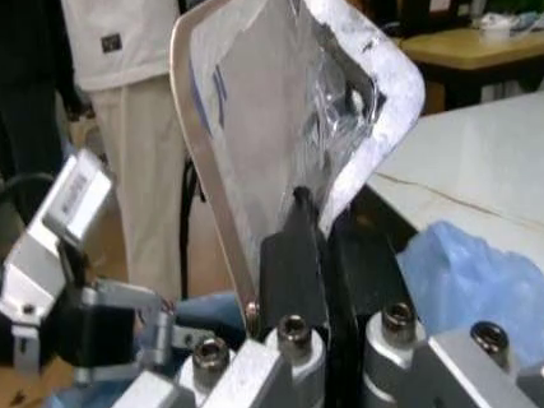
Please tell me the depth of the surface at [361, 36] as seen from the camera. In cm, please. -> 14.3cm
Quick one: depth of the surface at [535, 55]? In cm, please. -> 124.5cm
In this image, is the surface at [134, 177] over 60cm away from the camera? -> yes
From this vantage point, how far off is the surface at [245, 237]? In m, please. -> 0.147m
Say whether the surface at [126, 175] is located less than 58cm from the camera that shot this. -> no
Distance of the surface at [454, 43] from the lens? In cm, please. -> 140.1cm
